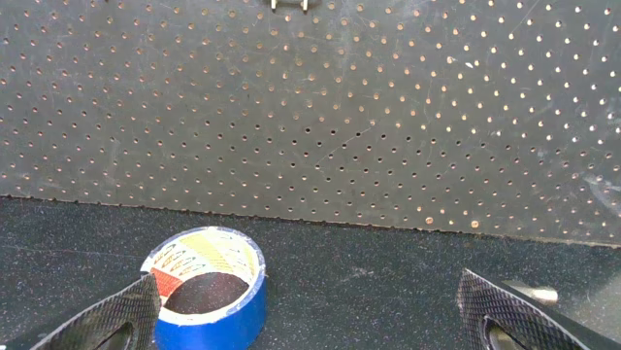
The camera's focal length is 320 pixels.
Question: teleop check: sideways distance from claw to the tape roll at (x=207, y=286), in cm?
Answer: 9.1 centimetres left.

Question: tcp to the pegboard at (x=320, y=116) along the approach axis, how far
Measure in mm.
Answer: 233 millimetres.

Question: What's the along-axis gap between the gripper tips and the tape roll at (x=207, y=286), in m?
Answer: 0.124 metres.

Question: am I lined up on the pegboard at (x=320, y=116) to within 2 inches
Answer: Yes.

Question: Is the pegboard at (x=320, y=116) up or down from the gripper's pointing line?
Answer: Down.

